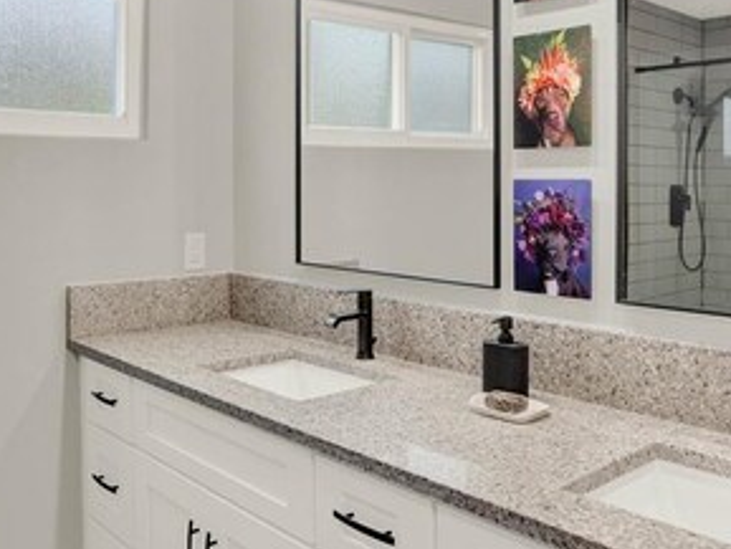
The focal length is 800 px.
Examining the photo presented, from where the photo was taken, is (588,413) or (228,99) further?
(228,99)

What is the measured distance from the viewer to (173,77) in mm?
2651

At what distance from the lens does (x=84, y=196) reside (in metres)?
2.50

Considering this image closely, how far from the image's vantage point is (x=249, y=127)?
109 inches

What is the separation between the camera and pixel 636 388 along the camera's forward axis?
5.62 ft

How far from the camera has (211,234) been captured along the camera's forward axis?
281 centimetres

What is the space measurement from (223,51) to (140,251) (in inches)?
29.9

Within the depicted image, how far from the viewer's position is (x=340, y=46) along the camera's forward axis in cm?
241

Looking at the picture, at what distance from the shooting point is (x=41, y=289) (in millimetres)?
2450

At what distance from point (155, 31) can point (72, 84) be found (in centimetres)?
32

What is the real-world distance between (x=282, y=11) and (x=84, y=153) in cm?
78

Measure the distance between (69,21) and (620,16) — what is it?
173 cm

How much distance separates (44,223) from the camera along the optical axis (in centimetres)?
243

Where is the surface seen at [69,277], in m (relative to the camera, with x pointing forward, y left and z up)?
(2.50, 0.92, 0.00)

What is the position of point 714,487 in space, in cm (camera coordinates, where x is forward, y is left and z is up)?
(145, -61, -37)

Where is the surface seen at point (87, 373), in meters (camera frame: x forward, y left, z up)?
(2.50, 0.85, -0.29)

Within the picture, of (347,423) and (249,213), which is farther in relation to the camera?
(249,213)

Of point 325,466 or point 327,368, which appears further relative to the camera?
point 327,368

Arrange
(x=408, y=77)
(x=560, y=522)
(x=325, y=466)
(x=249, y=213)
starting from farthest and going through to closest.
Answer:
1. (x=249, y=213)
2. (x=408, y=77)
3. (x=325, y=466)
4. (x=560, y=522)

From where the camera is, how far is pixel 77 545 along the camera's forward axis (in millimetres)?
2613

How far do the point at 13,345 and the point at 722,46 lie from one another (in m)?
2.07

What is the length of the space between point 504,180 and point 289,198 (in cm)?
89

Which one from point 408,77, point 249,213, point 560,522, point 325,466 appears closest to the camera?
point 560,522
